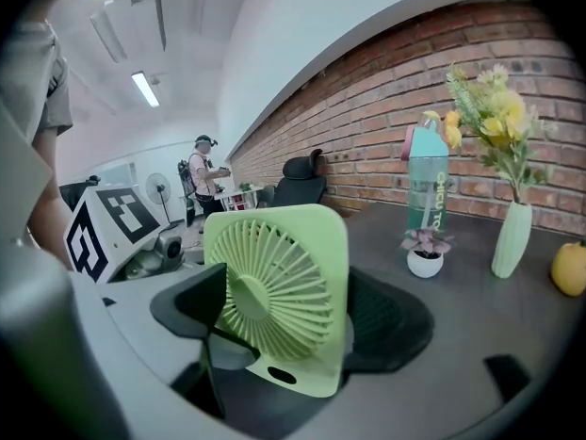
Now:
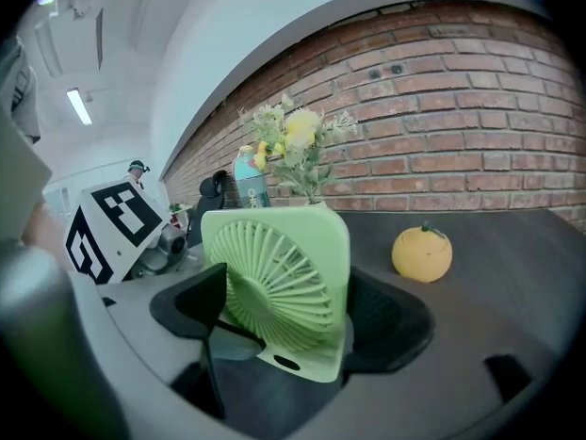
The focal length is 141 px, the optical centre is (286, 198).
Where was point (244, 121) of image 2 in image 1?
[355, 92]
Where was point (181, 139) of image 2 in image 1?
[260, 116]
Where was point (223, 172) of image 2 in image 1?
[319, 152]
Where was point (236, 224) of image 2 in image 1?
moved
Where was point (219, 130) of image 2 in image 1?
[314, 104]
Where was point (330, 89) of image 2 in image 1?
[475, 71]
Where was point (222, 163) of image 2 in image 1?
[314, 142]
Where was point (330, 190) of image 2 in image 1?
[469, 189]
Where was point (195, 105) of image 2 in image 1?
[287, 74]
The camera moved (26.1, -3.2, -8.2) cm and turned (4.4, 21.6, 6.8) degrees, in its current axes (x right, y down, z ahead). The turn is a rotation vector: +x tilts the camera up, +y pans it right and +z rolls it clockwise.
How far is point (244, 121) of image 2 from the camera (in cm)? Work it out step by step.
Same point in image 1: (355, 92)
Lens distortion: too large to triangulate
Depth by eye ≈ 69.4 cm
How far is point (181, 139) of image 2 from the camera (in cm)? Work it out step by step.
Same point in image 1: (260, 116)
Lens distortion: too large to triangulate
Depth by eye ≈ 109.7 cm
